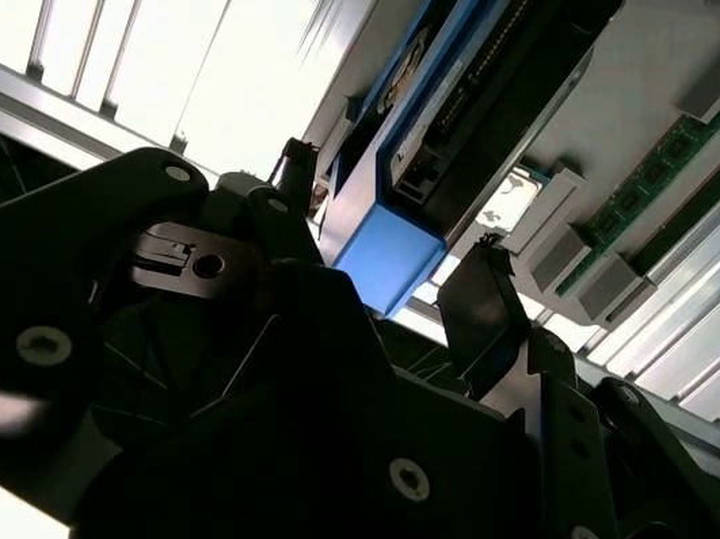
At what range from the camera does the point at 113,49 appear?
0.846ft

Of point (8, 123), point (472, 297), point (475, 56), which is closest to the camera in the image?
point (475, 56)

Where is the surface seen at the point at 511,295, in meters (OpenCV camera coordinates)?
(0.038, 0.007, 0.137)

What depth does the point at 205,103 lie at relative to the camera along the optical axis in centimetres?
27.1

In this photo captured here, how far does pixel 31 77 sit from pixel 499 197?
249mm

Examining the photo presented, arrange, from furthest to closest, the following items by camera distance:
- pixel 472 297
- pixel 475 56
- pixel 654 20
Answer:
pixel 654 20, pixel 472 297, pixel 475 56

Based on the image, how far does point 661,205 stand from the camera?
29.1cm

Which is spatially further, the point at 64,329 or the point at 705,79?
the point at 705,79

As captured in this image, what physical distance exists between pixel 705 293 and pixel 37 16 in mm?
396

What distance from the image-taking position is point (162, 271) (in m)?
0.098

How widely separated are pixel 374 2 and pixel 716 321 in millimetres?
279

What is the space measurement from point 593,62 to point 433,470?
24.7 cm

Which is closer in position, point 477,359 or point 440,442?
point 440,442

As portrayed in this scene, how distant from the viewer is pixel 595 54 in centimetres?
25.3

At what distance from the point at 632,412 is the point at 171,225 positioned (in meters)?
0.101

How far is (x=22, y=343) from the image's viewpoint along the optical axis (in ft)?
0.190

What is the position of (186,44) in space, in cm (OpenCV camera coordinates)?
(-8.5, -11.1, 25.7)

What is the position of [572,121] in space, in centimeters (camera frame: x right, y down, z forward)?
(10.6, -7.4, 26.9)

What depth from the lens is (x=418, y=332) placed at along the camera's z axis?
34.6cm

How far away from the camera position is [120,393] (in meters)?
1.448

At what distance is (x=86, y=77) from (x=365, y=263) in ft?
0.698

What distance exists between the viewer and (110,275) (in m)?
0.090
